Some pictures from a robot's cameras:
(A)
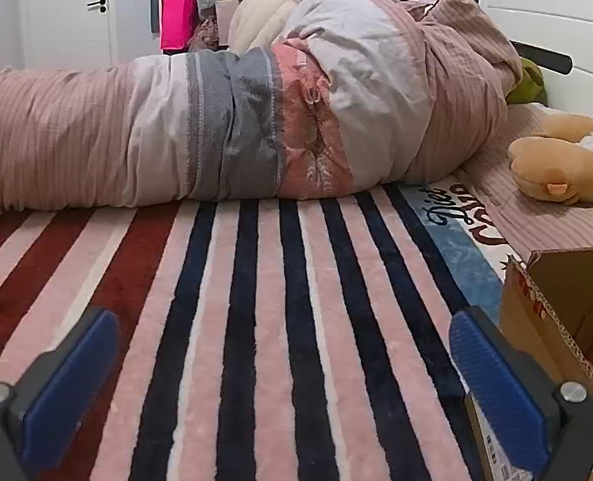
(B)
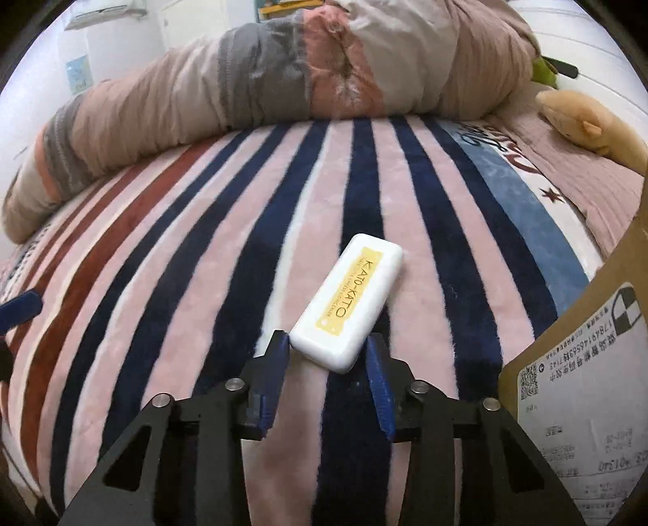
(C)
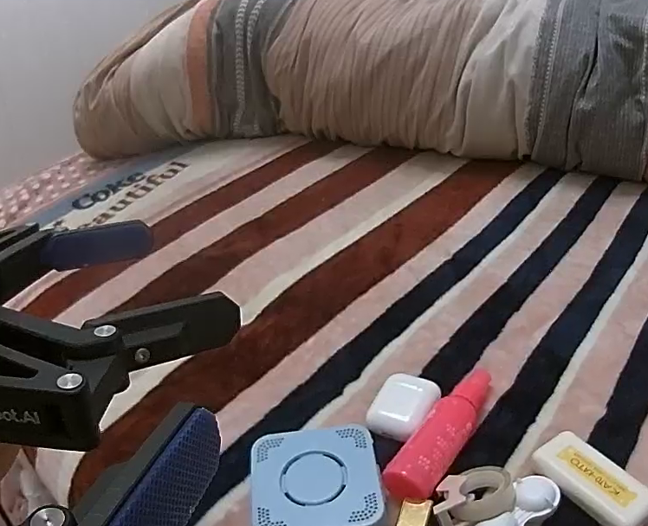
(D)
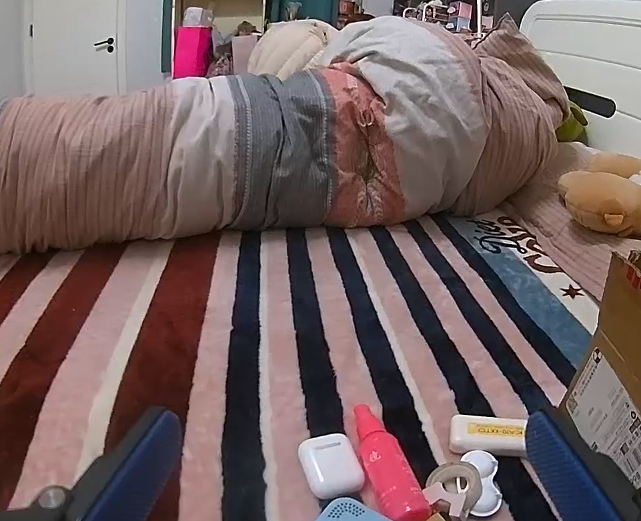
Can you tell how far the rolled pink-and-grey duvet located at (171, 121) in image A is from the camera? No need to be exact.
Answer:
Approx. 22 inches.
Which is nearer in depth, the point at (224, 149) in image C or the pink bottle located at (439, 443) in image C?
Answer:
The pink bottle located at (439, 443) in image C.
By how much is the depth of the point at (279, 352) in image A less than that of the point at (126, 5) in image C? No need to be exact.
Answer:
67 inches.
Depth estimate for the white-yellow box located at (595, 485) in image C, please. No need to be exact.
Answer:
Approx. 10 inches.
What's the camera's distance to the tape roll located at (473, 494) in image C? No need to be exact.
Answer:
Approx. 11 inches.
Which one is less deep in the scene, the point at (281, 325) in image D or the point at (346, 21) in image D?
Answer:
The point at (281, 325) in image D.
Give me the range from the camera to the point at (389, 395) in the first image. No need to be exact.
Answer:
Approx. 14 inches.
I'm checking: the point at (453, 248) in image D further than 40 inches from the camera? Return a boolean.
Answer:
False
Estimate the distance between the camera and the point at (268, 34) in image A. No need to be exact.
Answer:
Approx. 64 inches.
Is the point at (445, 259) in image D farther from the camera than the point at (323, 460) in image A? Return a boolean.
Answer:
True
